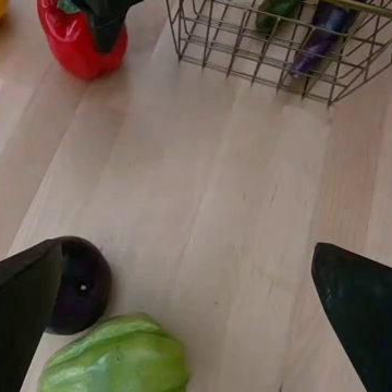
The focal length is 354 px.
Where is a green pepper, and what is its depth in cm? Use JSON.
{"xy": [118, 354], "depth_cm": 21.8}
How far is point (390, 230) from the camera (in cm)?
29.3
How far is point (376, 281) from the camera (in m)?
0.078
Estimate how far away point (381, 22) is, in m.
0.361
